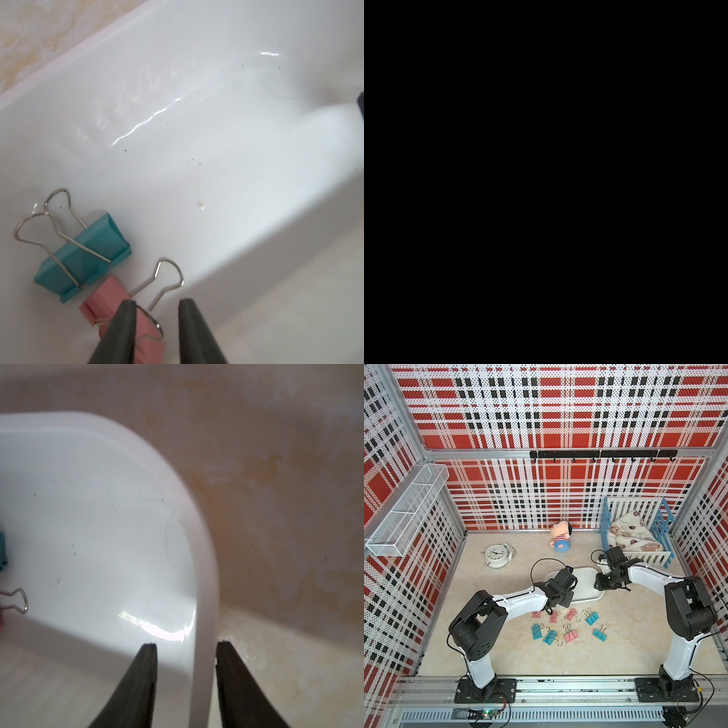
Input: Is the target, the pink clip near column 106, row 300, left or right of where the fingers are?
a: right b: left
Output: b
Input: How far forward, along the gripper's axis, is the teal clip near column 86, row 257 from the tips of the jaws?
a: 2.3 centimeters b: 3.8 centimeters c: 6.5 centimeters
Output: b
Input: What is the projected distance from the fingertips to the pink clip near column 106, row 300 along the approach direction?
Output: 2.4 centimeters
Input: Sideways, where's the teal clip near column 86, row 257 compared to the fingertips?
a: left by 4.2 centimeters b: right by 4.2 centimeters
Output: a
